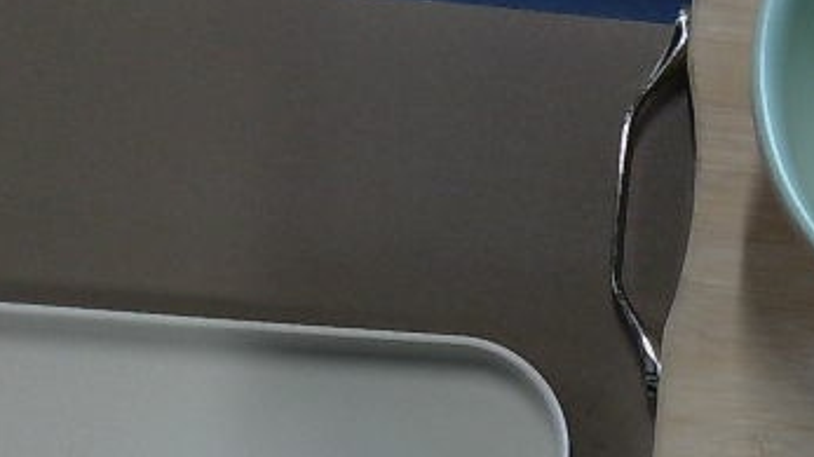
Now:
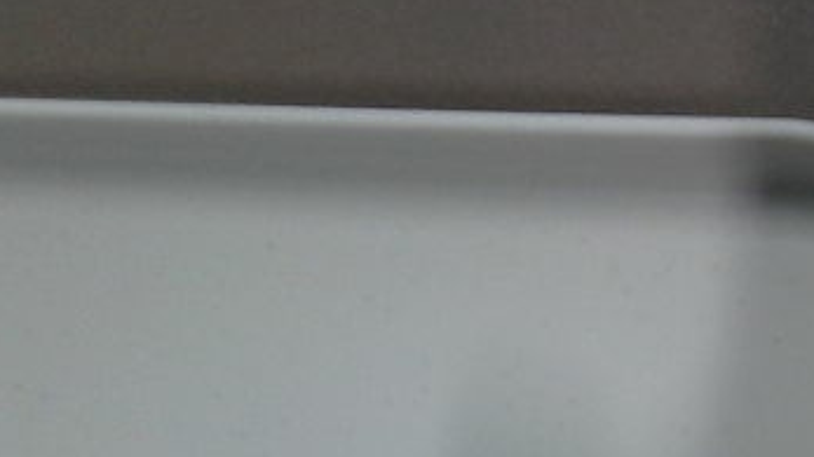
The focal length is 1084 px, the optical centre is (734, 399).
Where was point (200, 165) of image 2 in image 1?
[171, 337]
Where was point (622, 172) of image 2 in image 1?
[391, 349]
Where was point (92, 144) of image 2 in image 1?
[110, 324]
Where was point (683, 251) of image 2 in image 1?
[421, 388]
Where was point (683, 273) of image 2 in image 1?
[421, 398]
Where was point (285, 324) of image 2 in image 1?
[216, 419]
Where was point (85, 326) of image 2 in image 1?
[104, 418]
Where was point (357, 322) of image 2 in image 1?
[255, 418]
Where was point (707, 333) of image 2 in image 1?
[432, 427]
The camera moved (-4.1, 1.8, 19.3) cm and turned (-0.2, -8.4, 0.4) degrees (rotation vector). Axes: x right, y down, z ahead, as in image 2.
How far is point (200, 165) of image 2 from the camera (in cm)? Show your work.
Same point in image 1: (171, 337)
Lens distortion: small
With the camera's turn undone = (171, 337) rotated by (0.2, 8.4, -0.4) degrees = (359, 340)
Shift in y = 340 - 165 = 175 px
Pixels from centre = 340 - 399 = -59 px
Depth = (focal length · move down - pixels from centre · move ahead) / shift = (1084 · 1.8 - (-59) · 19.3) / 175 = (1951.2 - (-1138.7)) / 175 = 3089.9 / 175 = 17.7 cm
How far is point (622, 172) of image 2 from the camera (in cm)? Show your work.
Same point in image 1: (391, 349)
Lens distortion: small
With the camera's turn undone = (391, 349) rotated by (0.2, 8.4, -0.4) degrees = (559, 349)
Shift in y = 349 - 172 = 177 px
Pixels from centre = 349 - 399 = -50 px
Depth = (focal length · move down - pixels from centre · move ahead) / shift = (1084 · 1.8 - (-50) · 19.3) / 177 = (1951.2 - (-965)) / 177 = 2916.2 / 177 = 16.5 cm
